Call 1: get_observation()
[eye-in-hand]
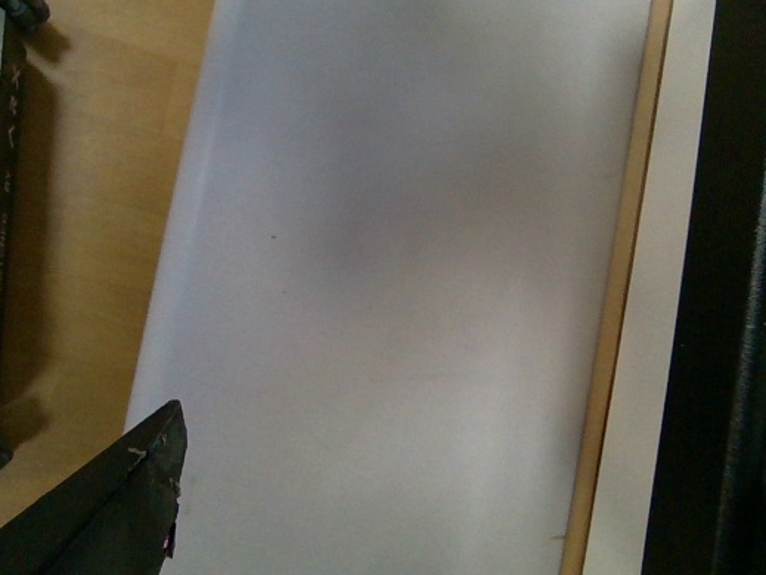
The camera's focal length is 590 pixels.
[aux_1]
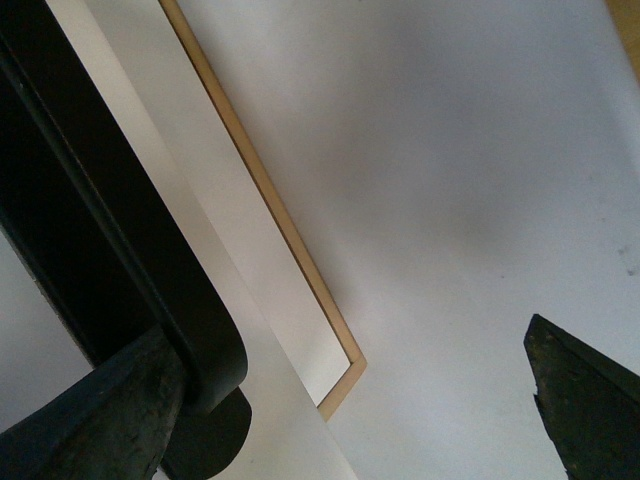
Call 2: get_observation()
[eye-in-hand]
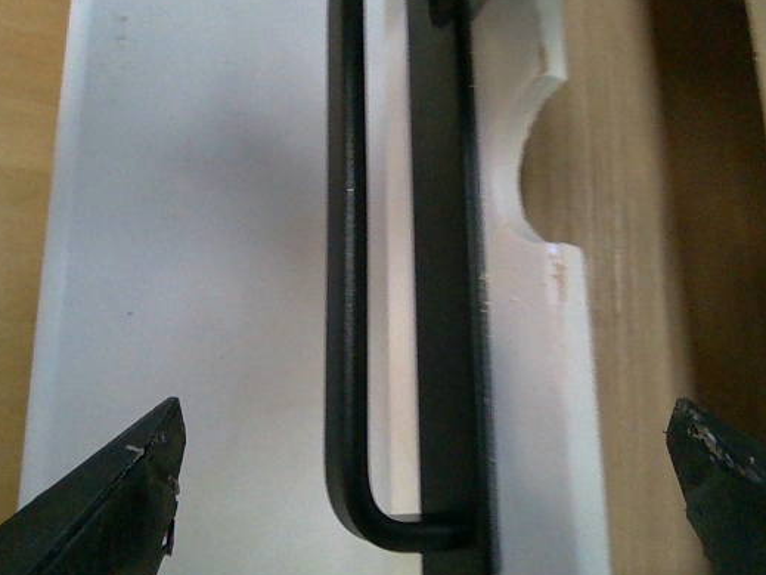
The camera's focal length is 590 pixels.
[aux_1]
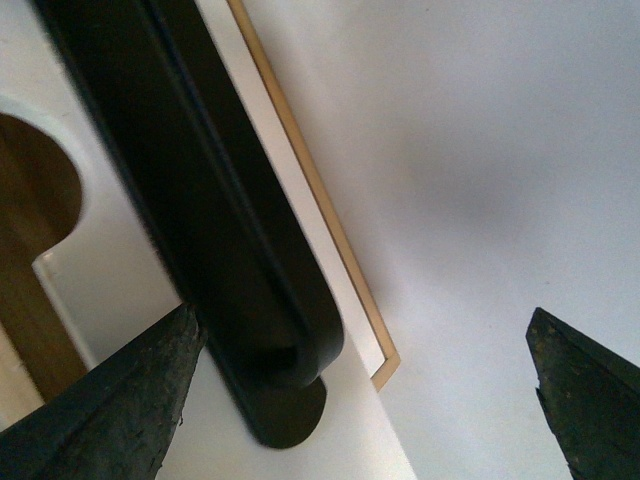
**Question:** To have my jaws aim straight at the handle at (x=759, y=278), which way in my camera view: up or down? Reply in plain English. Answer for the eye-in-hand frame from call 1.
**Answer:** Looks like up.

